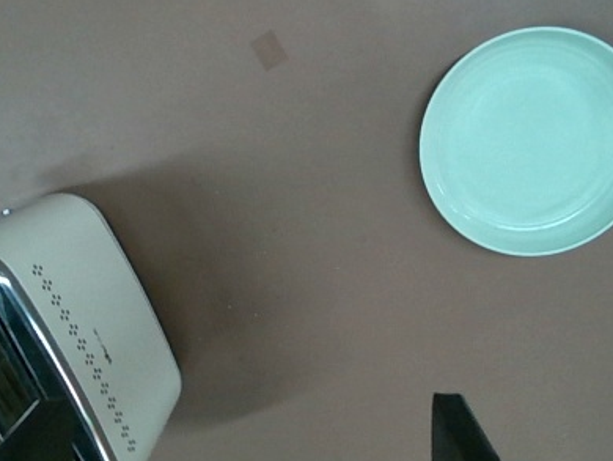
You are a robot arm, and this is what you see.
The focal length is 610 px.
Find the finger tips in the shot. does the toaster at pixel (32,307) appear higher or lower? higher
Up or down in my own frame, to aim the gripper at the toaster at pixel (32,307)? down
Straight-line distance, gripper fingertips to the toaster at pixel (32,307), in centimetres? 31.8
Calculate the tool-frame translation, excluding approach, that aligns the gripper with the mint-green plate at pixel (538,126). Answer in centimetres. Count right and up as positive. (22.4, 7.6)
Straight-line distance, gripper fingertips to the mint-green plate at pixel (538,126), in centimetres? 44.6
